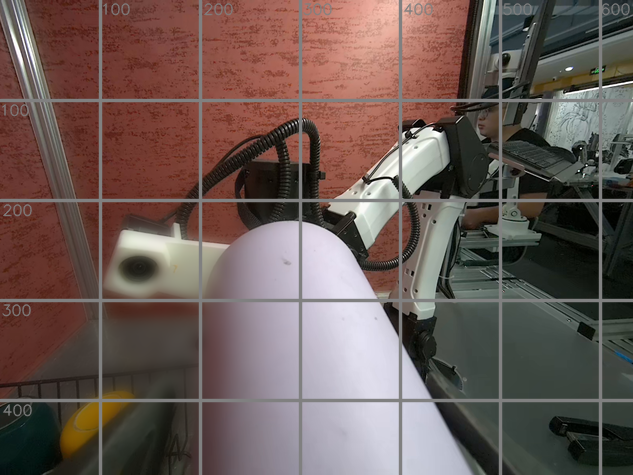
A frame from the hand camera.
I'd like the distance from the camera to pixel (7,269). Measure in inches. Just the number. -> 19.4
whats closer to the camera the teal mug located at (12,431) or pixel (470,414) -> pixel (470,414)
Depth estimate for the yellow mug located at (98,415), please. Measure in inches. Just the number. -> 12.0
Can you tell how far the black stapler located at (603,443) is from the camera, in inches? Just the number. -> 16.1
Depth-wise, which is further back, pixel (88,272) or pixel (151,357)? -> pixel (88,272)
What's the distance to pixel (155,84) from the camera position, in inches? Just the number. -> 23.6
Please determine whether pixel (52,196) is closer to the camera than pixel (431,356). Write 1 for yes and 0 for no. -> 0
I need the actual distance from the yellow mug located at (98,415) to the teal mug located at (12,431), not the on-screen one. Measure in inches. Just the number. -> 3.1
